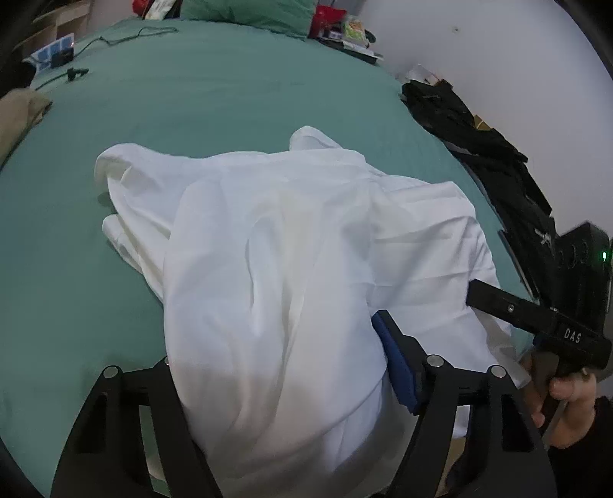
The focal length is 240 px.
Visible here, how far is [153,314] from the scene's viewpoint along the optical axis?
91 millimetres

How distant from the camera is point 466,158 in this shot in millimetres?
459

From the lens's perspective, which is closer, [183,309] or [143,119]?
[183,309]

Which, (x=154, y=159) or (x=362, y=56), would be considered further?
(x=362, y=56)

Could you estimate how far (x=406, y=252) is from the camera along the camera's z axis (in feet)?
0.425

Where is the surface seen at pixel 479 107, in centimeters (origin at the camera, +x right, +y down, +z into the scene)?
(151.8, -123.5, 132.0)

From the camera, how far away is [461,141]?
46.3 cm

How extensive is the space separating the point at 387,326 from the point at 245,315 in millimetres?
57

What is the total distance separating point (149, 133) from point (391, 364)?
22.2cm

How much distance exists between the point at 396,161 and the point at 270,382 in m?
0.290

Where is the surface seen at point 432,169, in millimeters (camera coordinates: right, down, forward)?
(206, -130, 322)

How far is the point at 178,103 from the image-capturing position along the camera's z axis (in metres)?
0.180

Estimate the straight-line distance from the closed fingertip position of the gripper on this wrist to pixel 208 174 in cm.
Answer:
10.3

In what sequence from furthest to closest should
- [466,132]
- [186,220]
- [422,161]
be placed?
[466,132] > [422,161] > [186,220]

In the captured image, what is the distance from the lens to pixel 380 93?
508 mm

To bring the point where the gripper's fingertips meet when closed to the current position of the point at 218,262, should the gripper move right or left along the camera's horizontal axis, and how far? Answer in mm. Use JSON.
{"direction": "left", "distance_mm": 35}

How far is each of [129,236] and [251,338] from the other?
85 mm

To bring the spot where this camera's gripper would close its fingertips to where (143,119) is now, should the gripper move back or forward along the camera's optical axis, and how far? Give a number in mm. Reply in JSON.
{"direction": "forward", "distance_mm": 21}

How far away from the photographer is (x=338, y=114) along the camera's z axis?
0.288 meters

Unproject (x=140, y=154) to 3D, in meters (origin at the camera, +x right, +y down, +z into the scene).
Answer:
(-0.108, -0.064, 0.120)

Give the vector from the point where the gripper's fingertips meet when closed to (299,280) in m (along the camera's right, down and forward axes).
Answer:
(-0.002, -0.023, -0.035)

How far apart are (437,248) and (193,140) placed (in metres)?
0.195

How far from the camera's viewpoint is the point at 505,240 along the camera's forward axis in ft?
1.118

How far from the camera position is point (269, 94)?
0.249m

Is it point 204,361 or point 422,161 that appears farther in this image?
point 422,161

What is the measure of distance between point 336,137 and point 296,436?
0.262 m

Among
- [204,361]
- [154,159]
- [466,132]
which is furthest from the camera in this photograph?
[466,132]
